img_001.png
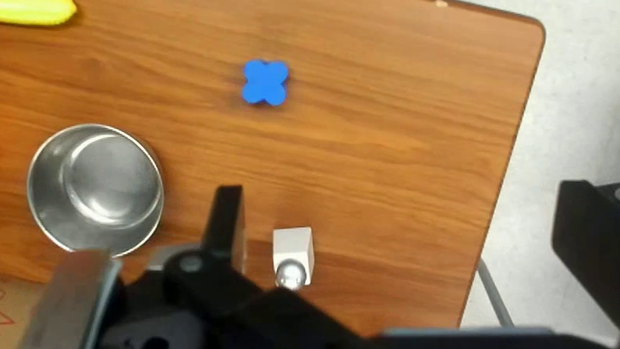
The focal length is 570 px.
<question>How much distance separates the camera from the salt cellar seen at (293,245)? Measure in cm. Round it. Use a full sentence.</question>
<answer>Looking through the camera, the salt cellar seen at (293,245) is about 50 centimetres away.</answer>
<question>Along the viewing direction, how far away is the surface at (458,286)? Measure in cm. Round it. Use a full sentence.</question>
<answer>The distance from the camera to the surface at (458,286) is 55 centimetres.</answer>
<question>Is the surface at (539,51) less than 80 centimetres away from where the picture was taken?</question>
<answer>Yes.</answer>
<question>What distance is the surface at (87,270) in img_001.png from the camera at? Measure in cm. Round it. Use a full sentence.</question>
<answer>The distance from the camera to the surface at (87,270) in img_001.png is 11 centimetres.</answer>
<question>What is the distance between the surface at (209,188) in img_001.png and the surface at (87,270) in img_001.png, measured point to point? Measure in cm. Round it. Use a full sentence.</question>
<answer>The estimated distance from the surface at (87,270) in img_001.png to the surface at (209,188) in img_001.png is 42 centimetres.</answer>
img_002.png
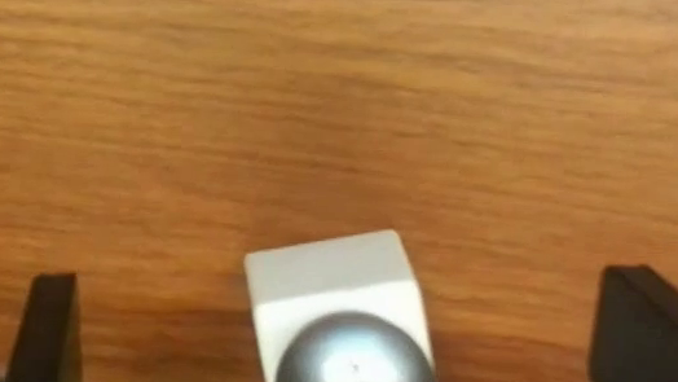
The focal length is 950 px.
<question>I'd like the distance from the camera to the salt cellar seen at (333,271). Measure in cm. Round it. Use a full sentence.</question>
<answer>Seen from the camera, the salt cellar seen at (333,271) lies at a depth of 19 centimetres.</answer>
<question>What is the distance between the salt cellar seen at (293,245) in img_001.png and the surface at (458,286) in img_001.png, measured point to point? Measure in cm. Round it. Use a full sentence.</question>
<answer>A string stretched from the salt cellar seen at (293,245) in img_001.png to the surface at (458,286) in img_001.png would measure 17 centimetres.</answer>
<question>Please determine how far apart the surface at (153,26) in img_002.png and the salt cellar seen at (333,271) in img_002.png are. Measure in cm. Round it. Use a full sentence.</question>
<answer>The surface at (153,26) in img_002.png and the salt cellar seen at (333,271) in img_002.png are 8 centimetres apart.</answer>
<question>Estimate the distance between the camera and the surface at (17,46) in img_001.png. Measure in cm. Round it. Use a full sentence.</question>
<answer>The depth at the surface at (17,46) in img_001.png is 51 centimetres.</answer>
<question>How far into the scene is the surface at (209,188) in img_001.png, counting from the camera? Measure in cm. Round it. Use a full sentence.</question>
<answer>Seen from the camera, the surface at (209,188) in img_001.png lies at a depth of 53 centimetres.</answer>
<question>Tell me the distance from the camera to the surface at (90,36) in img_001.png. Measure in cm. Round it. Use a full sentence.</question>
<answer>Looking through the camera, the surface at (90,36) in img_001.png is about 50 centimetres away.</answer>
